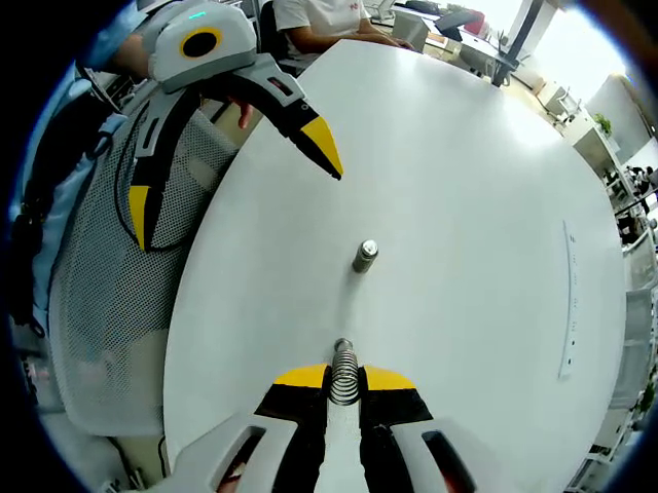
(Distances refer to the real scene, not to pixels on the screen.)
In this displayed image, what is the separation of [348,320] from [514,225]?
0.883 feet

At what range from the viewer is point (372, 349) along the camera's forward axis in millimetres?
198

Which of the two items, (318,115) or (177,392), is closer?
(318,115)

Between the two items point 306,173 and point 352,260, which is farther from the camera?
point 306,173

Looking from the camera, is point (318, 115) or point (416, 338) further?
point (416, 338)

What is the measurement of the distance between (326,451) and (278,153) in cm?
35.8

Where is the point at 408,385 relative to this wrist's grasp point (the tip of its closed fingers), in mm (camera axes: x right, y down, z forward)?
(26, -9, -45)

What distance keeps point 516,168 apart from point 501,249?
18.7cm

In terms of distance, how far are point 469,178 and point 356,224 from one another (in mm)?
183

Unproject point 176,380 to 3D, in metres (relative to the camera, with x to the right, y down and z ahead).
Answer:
(-0.196, 0.140, 0.179)

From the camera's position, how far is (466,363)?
195 millimetres

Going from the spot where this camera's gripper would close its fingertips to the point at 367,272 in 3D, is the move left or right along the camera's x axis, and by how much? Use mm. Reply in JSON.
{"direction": "right", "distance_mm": 24}

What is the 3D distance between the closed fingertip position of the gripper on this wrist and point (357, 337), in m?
0.077

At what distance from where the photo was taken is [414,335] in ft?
0.663

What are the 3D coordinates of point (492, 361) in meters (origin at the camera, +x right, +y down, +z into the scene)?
(0.183, 0.117, 0.194)

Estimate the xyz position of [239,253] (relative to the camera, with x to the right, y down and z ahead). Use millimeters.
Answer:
(-108, -11, 217)

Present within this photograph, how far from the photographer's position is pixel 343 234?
0.736 feet

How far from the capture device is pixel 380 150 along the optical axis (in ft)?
0.832

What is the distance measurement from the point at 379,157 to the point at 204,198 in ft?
0.775

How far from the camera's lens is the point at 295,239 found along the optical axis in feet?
0.727

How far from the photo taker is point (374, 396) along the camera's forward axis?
0.075 meters

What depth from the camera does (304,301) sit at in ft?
0.681

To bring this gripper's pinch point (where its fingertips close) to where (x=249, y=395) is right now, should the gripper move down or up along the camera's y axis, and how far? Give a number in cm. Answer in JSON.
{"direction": "down", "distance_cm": 7.5}

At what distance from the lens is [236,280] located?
0.210 m

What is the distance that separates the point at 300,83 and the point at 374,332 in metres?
0.418
